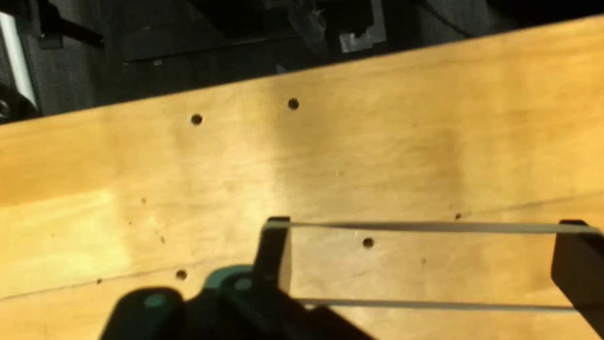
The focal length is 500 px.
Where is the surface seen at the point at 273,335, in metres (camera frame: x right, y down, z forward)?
(-0.005, 0.031, 0.095)

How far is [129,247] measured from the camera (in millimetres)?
426

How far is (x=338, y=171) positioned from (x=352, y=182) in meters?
0.015

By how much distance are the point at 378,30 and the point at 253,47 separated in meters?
0.327

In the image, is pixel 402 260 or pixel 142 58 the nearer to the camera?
pixel 402 260

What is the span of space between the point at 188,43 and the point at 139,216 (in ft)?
3.076

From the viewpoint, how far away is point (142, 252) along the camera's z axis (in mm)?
426

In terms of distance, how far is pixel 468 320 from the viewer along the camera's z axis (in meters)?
0.420

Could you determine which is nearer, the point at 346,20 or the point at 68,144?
the point at 68,144

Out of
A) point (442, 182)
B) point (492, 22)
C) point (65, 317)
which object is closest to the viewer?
point (442, 182)

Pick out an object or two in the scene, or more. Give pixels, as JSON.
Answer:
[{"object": "elastic", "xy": [436, 228]}]

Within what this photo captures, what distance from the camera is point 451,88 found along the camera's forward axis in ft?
1.305

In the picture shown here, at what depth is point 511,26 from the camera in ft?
4.051

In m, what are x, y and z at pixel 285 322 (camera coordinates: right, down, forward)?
(-0.003, 0.029, 0.095)

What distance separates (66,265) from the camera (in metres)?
0.430

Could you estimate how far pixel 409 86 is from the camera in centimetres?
40.0

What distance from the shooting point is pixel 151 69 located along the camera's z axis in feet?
4.304

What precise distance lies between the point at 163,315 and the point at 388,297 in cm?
34.1
